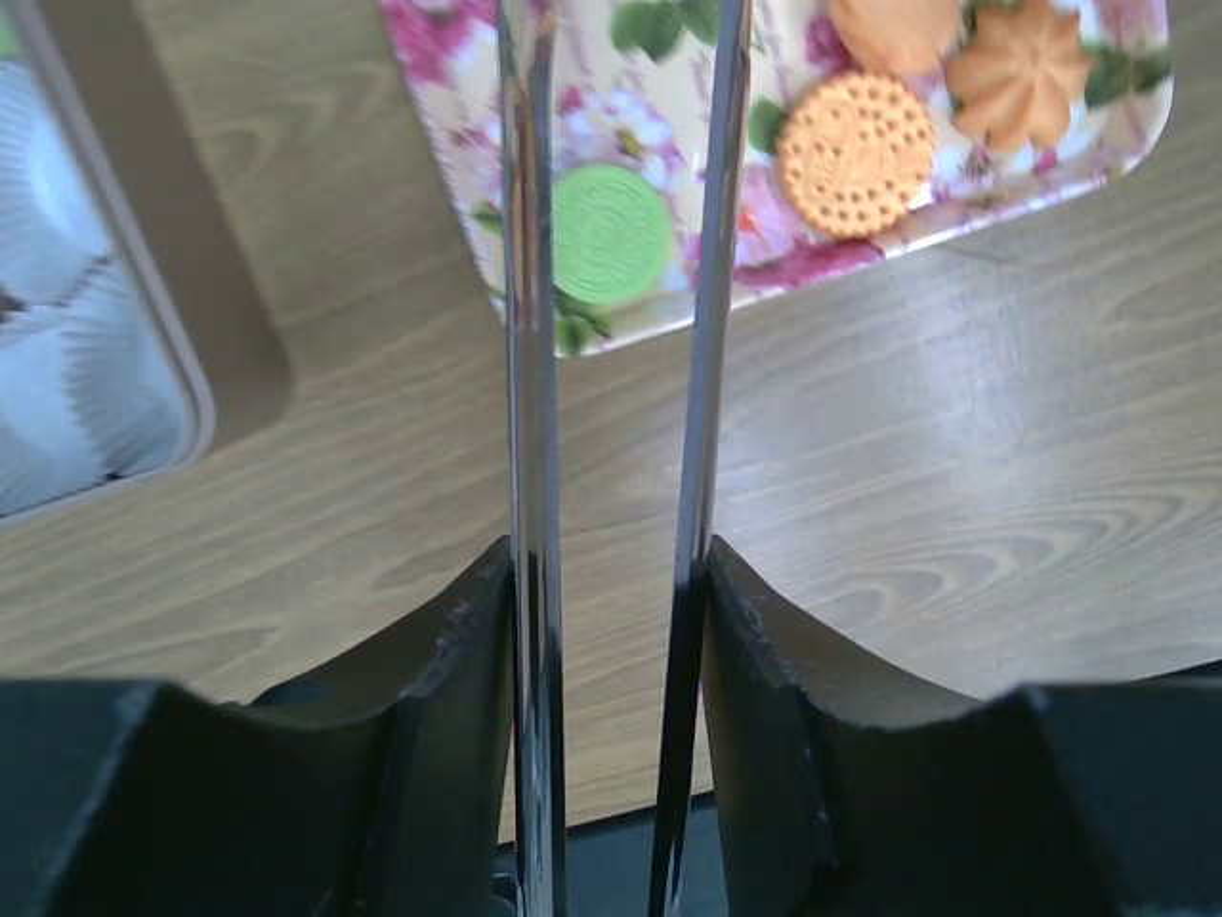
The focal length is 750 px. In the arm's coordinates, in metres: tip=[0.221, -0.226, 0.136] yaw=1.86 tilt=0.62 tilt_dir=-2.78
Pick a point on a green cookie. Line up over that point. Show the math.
Green cookie: at (611, 235)
Spot straight below the gripper: (630, 422)
Error right in the picture ~ -0.005 m
Error up in the picture ~ 0.064 m
Picture right, in the arm's axes = (cos(yaw), sin(yaw)) = (cos(1.86), sin(1.86)) = (-0.285, 0.958)
Picture up, in the arm's axes = (-sin(yaw), cos(yaw)) = (-0.958, -0.285)
Move = error right * picture right + error up * picture up = -0.005 * (-0.285, 0.958) + 0.064 * (-0.958, -0.285) = (-0.060, -0.023) m
New position = tip + move = (0.221, -0.226) + (-0.060, -0.023) = (0.161, -0.249) m
Distance to move = sqrt((-0.060)**2 + (-0.023)**2) = 0.064 m
Already lined up (within 0.02 m)? 0.064 >= 0.02, so no
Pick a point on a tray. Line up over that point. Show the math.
Tray: at (783, 237)
Spot straight below the gripper: (630, 422)
Error right in the picture ~ 0.051 m
Error up in the picture ~ 0.064 m
Picture right, in the arm's axes = (cos(yaw), sin(yaw)) = (cos(1.86), sin(1.86)) = (-0.285, 0.958)
Picture up, in the arm's axes = (-sin(yaw), cos(yaw)) = (-0.958, -0.285)
Move = error right * picture right + error up * picture up = 0.051 * (-0.285, 0.958) + 0.064 * (-0.958, -0.285) = (-0.076, 0.031) m
New position = tip + move = (0.221, -0.226) + (-0.076, 0.031) = (0.145, -0.195) m
Distance to move = sqrt((-0.076)**2 + 0.031**2) = 0.082 m
Already lined up (within 0.02 m)? 0.082 >= 0.02, so no
